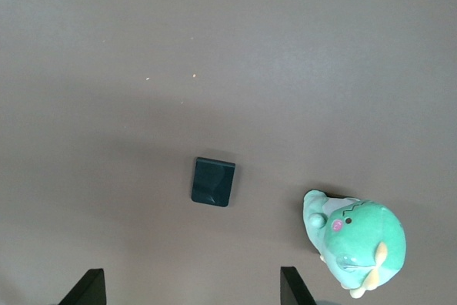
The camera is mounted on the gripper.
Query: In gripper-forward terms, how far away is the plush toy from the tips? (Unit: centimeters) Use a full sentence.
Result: Projected onto the approach axis, the distance from the fingertips to the plush toy comes to 20.8 cm.
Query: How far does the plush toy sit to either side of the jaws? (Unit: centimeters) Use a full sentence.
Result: The lateral move that lines the hand up with the plush toy is 20.0 cm right.
